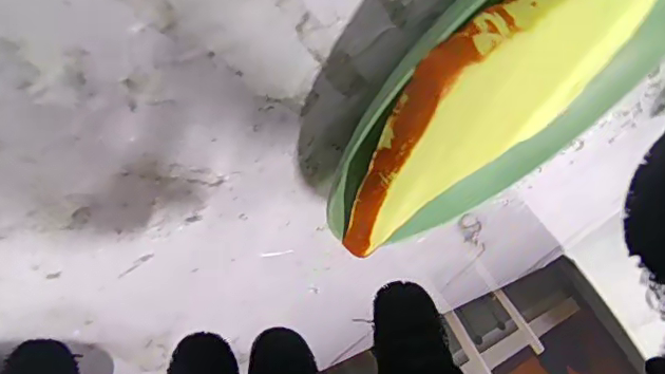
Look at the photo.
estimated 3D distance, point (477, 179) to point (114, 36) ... 20.4 cm.
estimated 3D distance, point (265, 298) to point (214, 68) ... 17.6 cm.
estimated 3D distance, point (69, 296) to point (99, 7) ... 11.3 cm.
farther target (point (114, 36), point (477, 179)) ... Point (477, 179).
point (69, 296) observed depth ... 18.9 cm.
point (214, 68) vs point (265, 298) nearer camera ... Point (214, 68).
